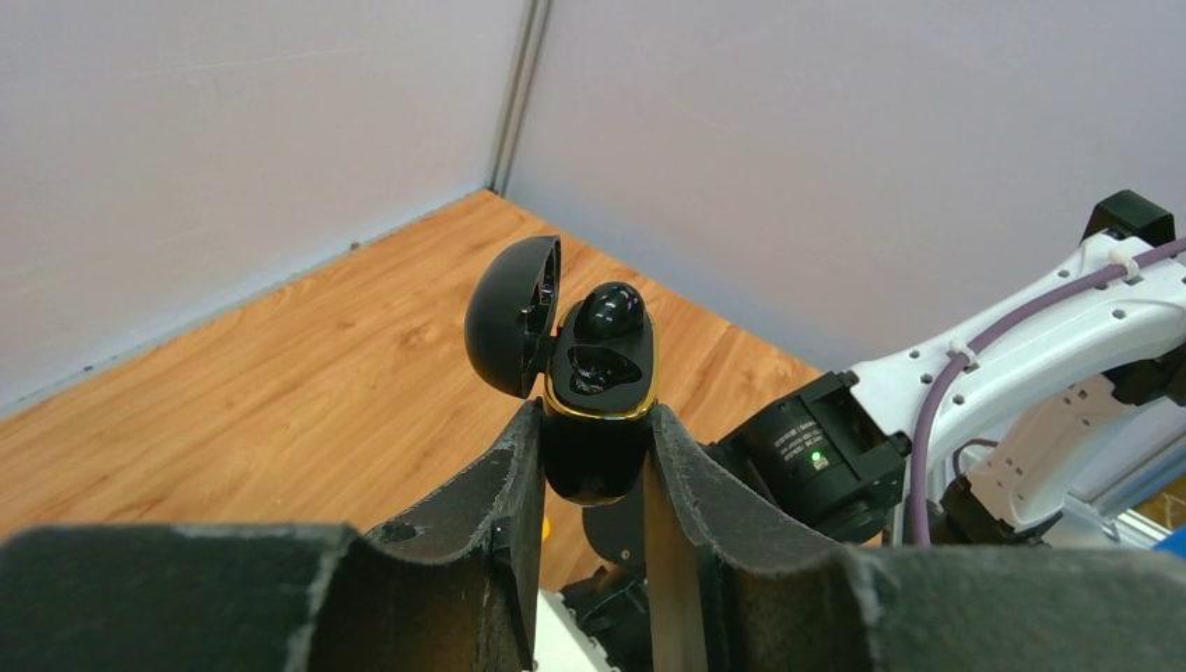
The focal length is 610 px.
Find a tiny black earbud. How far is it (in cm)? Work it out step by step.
Position in the image: (611, 315)
Endpoints: (579, 311), (645, 311)
Apparent size = 645 - 579 = 66 px
Actual size: about 1.3 cm
Distance = focal length * actual size / apparent size = 610 * 1.3 / 66 = 12.0 cm
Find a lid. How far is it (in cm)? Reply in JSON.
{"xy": [516, 293], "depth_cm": 11.3}
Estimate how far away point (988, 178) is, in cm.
72.9
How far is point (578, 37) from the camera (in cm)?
85.9
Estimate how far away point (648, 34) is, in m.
0.82
